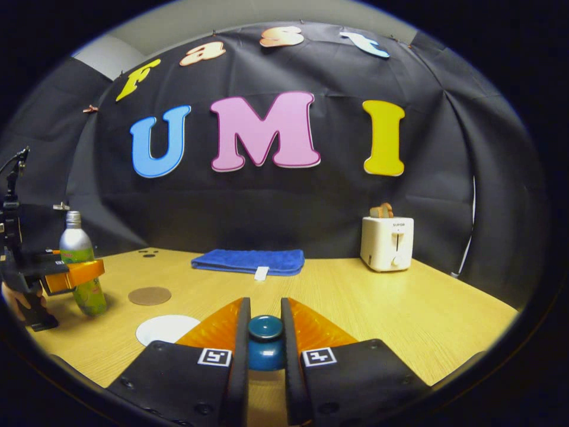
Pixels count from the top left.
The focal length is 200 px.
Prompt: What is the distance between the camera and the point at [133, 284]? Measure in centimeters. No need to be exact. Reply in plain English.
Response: 34 centimetres, roughly.

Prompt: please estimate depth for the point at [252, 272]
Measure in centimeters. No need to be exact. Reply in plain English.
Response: Somewhere near 52 centimetres.

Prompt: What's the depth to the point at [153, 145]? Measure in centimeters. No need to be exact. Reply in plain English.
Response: I'd say 64 centimetres.

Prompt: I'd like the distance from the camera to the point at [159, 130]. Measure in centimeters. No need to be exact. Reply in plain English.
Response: Depth: 62 centimetres.

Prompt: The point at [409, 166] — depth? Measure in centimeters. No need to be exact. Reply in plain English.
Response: 56 centimetres from the camera.

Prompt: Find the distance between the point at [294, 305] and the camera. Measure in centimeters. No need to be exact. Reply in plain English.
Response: About 13 centimetres.

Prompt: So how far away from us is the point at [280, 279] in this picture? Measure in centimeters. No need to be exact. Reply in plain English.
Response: Looks like 48 centimetres.

